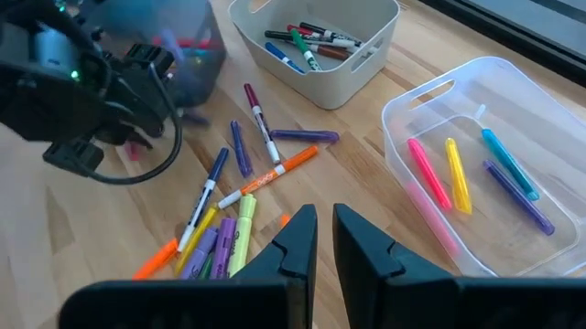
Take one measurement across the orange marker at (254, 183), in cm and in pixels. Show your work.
Actual size ≈ 13.6 cm
Edge pixels: (217, 205), (317, 148)
Size in pixels = √((317 - 217)² + (205 - 148)²) = 115 px
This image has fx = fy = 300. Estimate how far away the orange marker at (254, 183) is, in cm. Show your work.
Distance from the camera = focal length × actual size / size in pixels = 300 × 13.6 / 115 = 35.5 cm
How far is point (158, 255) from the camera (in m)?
0.336
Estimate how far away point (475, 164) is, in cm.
32.7
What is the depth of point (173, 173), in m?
0.391
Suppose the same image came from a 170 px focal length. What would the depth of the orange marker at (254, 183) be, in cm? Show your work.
Distance from the camera = focal length × actual size / size in pixels = 170 × 13.6 / 115 = 20.1 cm
